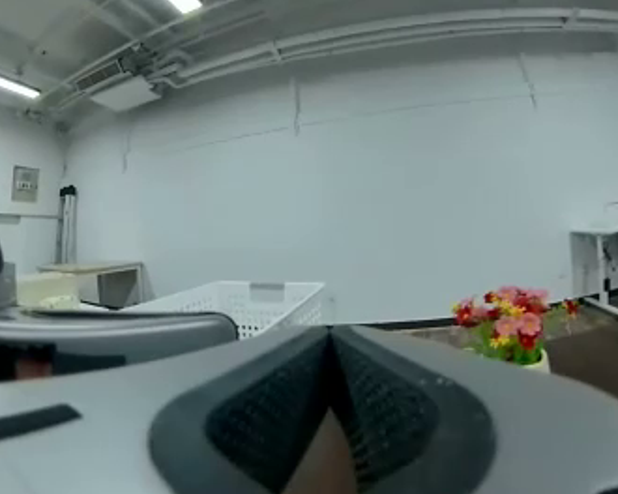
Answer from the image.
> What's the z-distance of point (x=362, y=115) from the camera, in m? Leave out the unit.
2.57
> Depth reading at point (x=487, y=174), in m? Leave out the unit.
2.27
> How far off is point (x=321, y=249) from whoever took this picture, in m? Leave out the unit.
2.82
